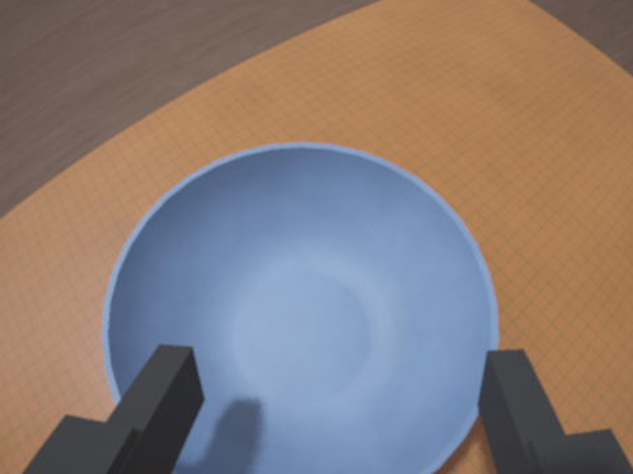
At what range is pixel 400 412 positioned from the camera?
0.18 metres

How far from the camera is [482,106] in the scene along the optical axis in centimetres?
27.6

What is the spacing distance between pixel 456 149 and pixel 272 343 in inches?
6.25

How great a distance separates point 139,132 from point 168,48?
128.5cm

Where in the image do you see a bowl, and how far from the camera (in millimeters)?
(307, 327), 207 millimeters

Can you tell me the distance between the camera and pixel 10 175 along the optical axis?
3.734 feet

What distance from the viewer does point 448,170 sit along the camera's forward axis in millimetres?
252

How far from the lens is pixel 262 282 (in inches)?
8.57

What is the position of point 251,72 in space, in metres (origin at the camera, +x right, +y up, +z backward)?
(-0.046, 0.114, -0.293)

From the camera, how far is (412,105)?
27.6 cm

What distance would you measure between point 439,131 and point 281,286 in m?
0.14

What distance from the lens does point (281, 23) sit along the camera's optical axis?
4.579ft

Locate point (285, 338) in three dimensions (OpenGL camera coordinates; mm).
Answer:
(-15, -47, -204)

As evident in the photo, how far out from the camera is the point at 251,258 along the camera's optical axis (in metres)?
0.22

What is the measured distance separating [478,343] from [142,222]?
152mm
